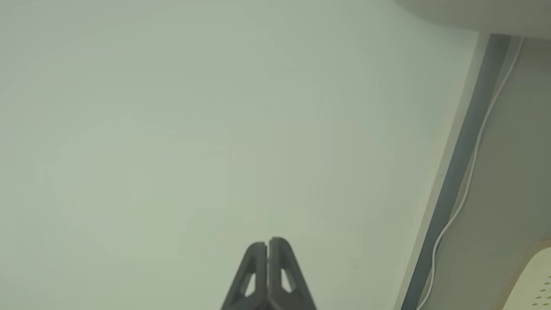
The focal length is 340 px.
In the comparison between the surface at [158, 64] and the surface at [412, 255], the closer to the camera is the surface at [158, 64].
Measured from the camera, the surface at [443, 155] is 76.0 cm away.
The camera is separated from the surface at [461, 105] by 72.0 cm.
Measured from the camera, the surface at [21, 233] is 69.9 cm away.
In camera coordinates, the surface at [259, 109] has a depth of 66.6 cm.
In this image, the depth of the surface at [111, 155] is roughly 66.0 cm.
